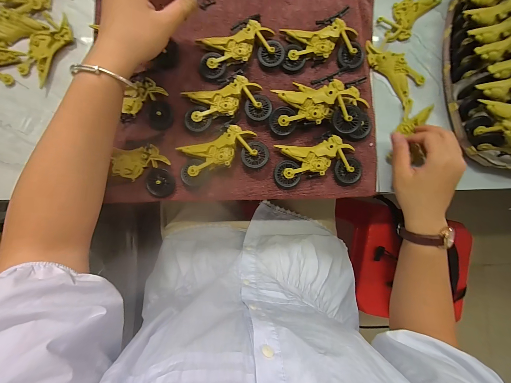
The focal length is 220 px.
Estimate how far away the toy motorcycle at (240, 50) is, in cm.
30.7
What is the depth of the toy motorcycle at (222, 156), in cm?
30.0
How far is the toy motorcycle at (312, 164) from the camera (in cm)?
30.7
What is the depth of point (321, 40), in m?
0.302
